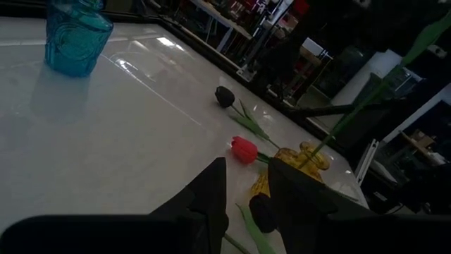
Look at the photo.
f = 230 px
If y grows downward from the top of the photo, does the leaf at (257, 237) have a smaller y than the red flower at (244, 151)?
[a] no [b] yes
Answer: [a]
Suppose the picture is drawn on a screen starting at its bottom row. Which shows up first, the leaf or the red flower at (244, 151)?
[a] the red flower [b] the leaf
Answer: [b]
